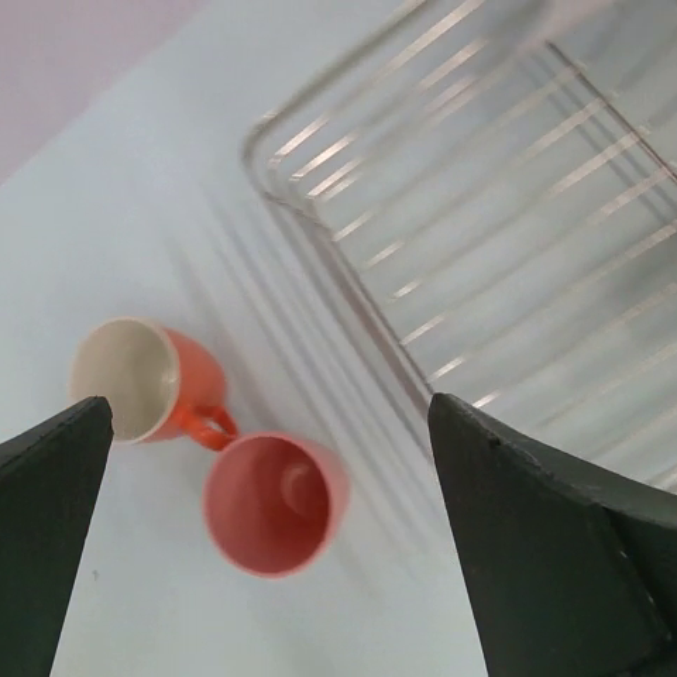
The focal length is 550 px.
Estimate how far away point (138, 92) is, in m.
0.496
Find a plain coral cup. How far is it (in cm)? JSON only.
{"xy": [272, 505], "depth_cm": 38.4}
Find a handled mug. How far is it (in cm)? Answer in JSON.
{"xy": [136, 385], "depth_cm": 42.2}
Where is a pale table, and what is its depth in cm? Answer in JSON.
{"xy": [59, 212], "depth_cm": 50.8}
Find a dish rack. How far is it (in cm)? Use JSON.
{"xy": [481, 198], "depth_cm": 38.5}
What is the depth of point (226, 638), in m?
0.404
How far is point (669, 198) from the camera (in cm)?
34.7
